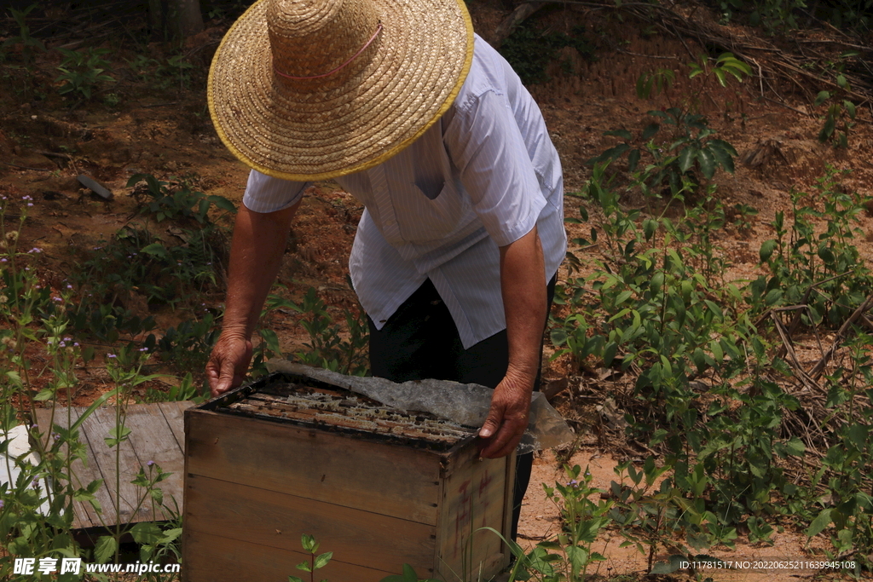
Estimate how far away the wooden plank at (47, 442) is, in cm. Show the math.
Opposite edges: (69, 404), (68, 484)
Real span ≈ 24.9 cm
Span in pixels = sqrt((69 - 68)^2 + (484 - 404)^2) = 80 px
Focal length ≈ 850 px
Distance from the camera = focal length * real span / span in pixels = 850 * 24.9 / 80 = 264.6 cm
